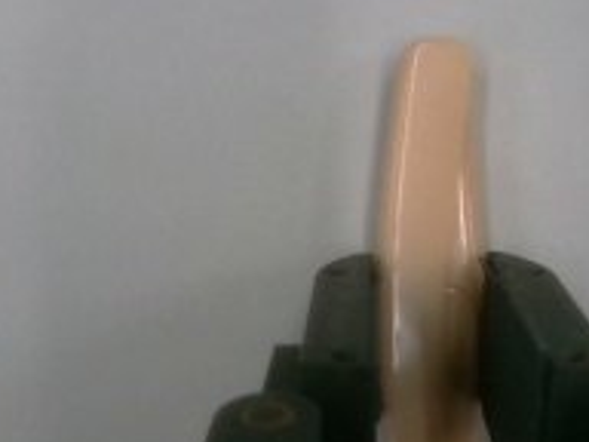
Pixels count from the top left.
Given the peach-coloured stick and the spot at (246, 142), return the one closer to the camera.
The peach-coloured stick
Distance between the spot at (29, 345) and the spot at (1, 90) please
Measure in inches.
1.7 inches
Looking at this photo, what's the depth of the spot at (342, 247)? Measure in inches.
4.3 inches
